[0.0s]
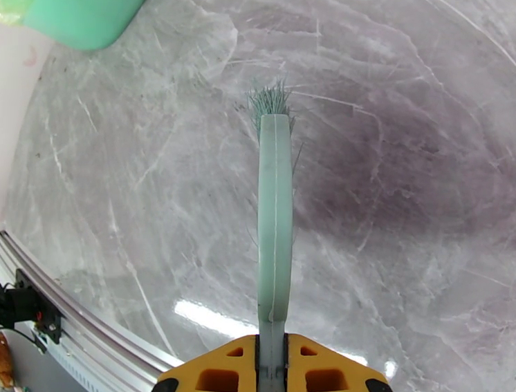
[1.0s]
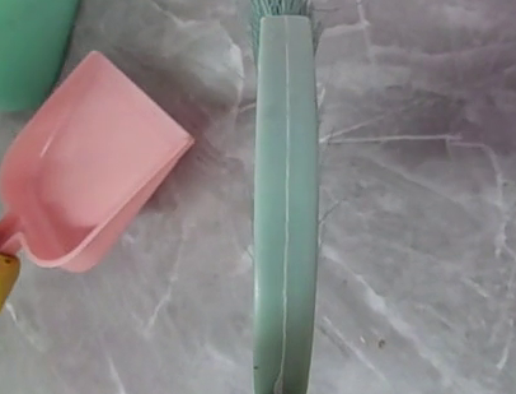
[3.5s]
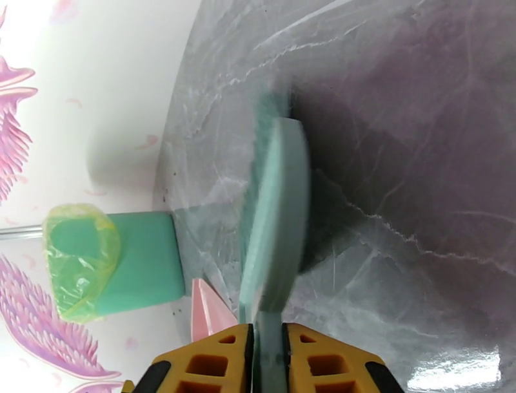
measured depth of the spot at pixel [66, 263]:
35.4 centimetres
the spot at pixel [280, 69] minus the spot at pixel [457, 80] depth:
8.9 centimetres
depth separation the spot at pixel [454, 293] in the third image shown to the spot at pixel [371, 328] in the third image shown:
3.6 centimetres
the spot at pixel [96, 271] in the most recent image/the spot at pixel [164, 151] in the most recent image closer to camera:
The spot at pixel [96, 271] in the most recent image
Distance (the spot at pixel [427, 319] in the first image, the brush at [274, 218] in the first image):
21.2 centimetres
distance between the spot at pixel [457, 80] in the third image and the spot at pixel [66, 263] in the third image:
51.6 centimetres
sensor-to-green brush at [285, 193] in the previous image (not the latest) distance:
7.9 centimetres
